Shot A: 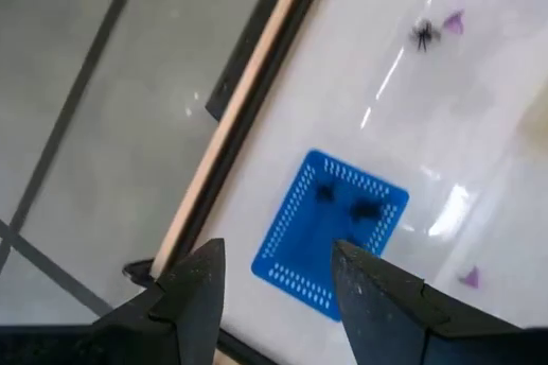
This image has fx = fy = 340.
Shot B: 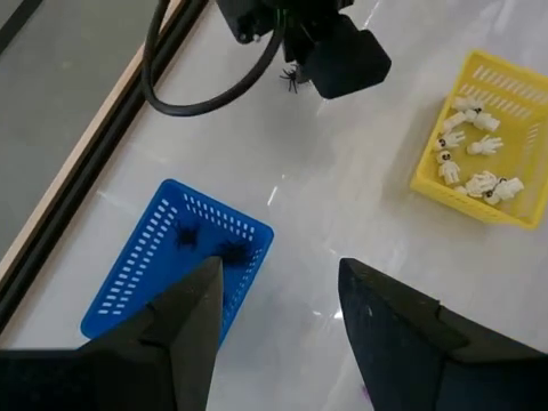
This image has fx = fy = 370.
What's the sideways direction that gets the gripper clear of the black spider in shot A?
Left
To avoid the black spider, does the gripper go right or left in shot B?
Right
